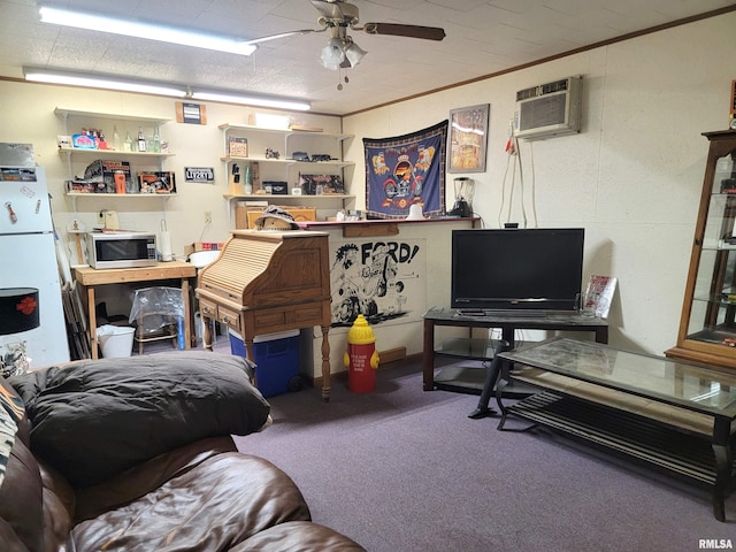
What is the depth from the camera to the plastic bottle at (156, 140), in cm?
466.6
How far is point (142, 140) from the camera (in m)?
4.566
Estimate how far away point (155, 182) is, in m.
4.719
